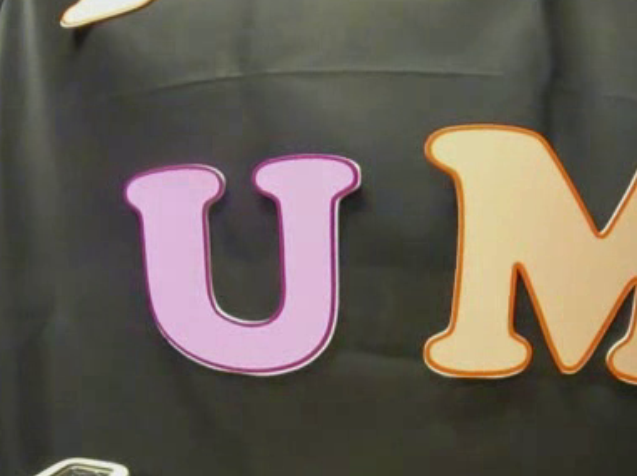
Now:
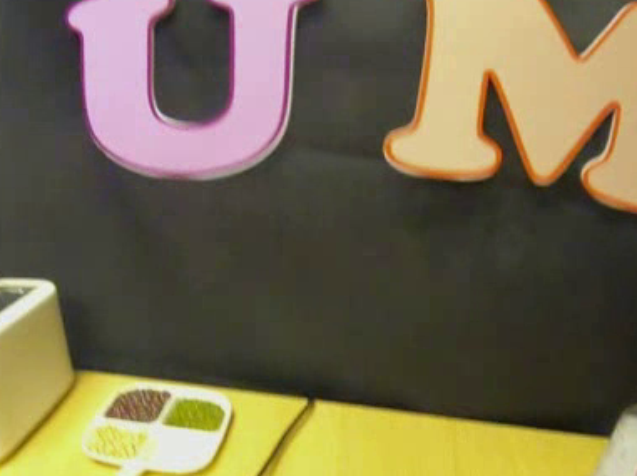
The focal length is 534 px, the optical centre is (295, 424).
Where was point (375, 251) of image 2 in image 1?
[419, 442]
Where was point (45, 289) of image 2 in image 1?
[120, 473]
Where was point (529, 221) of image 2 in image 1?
[559, 404]
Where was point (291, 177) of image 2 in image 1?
[342, 377]
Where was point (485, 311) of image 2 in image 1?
out of view
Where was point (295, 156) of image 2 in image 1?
[344, 356]
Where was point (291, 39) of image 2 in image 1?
[335, 235]
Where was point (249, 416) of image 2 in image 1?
out of view
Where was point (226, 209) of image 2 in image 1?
[283, 404]
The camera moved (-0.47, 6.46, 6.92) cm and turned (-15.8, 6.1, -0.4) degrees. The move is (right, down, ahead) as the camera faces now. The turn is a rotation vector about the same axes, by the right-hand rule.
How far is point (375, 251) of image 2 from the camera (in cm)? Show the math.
Same point in image 1: (419, 442)
Lens distortion: too large to triangulate
Depth by eye ~ 54.0 cm
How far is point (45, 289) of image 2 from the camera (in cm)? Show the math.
Same point in image 1: (120, 473)
Lens distortion: too large to triangulate
Depth by eye ~ 58.1 cm
